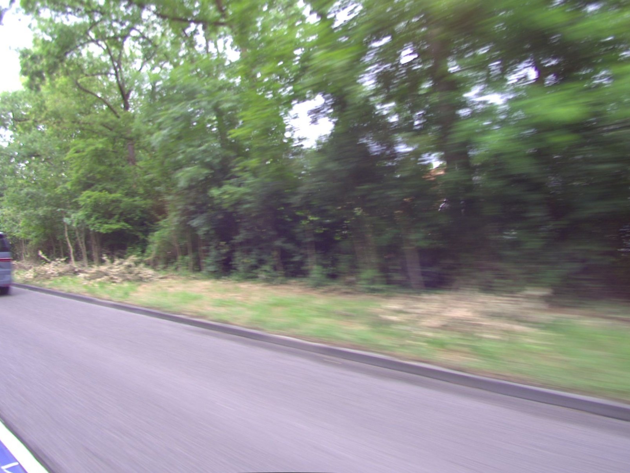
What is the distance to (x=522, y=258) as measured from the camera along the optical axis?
684cm

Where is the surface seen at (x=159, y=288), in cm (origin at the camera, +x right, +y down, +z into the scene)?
(-439, 142, 1080)

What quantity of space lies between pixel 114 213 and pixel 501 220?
1522 centimetres

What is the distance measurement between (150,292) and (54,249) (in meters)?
16.3

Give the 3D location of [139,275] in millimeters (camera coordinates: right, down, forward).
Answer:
(-5431, 1182, 11857)

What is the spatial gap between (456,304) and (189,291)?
664 cm

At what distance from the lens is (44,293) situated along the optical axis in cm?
1141

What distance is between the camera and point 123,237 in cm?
1952

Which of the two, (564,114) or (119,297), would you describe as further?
(119,297)

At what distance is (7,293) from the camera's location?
9.88 m

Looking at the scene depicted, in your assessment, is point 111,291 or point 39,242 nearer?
point 111,291

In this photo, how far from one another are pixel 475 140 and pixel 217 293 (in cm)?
641

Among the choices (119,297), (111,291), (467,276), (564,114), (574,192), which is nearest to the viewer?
(564,114)

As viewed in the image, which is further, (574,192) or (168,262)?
(168,262)

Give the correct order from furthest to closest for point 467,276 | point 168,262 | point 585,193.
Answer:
point 168,262 → point 467,276 → point 585,193

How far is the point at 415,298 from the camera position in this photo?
681 centimetres

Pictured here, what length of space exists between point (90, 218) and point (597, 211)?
1706 cm

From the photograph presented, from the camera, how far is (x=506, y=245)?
7.62 m

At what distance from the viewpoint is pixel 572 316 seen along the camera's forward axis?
213 inches

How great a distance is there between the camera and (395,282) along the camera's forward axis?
865cm

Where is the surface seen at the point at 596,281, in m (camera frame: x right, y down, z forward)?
(4.32, 0.67, 6.37)

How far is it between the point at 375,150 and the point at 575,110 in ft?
11.9

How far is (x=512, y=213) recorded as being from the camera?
7123mm
